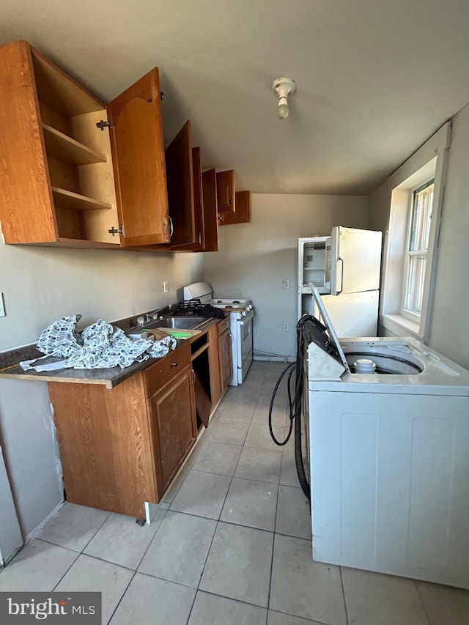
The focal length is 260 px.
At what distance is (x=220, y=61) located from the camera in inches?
45.4

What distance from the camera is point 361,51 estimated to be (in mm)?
1096

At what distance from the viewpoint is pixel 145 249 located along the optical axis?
2.16 meters

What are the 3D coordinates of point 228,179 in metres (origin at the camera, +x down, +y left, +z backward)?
(-1.26, 0.06, -2.50)

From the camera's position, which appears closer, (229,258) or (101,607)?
(101,607)

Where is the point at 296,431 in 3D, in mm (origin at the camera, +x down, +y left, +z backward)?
(659, -344, -1463)

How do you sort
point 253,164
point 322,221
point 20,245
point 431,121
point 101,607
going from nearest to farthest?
1. point 101,607
2. point 20,245
3. point 431,121
4. point 253,164
5. point 322,221

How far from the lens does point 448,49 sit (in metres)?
1.08

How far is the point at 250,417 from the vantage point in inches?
93.7

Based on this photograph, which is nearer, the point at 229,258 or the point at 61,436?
the point at 61,436

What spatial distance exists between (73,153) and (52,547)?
2032 mm

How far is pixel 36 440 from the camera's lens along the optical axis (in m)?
1.38

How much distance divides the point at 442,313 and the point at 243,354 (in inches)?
74.0

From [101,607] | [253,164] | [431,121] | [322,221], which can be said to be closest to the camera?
[101,607]

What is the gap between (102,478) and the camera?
4.69ft

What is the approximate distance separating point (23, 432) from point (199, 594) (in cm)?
110

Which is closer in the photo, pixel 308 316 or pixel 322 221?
pixel 308 316

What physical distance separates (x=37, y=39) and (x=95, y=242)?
31.6 inches

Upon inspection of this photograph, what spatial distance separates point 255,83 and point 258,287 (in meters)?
2.47

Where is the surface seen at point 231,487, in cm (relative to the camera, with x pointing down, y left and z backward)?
(108, 2, -163)

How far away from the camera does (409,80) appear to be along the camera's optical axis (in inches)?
49.8

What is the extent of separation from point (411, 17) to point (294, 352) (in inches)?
123

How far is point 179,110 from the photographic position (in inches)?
61.1
